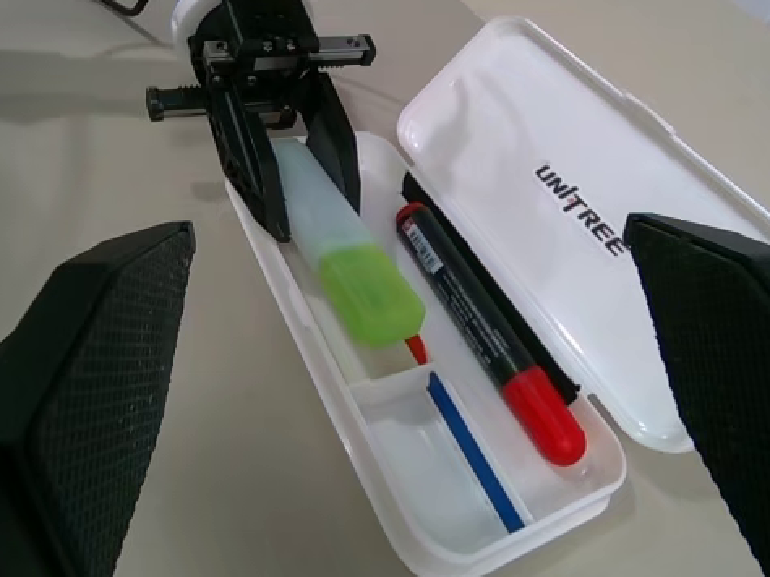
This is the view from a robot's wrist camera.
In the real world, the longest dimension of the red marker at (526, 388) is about 126 mm.
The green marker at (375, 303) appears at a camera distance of 241 mm.
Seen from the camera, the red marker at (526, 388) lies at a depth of 235 mm.
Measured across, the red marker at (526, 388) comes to 18 mm.
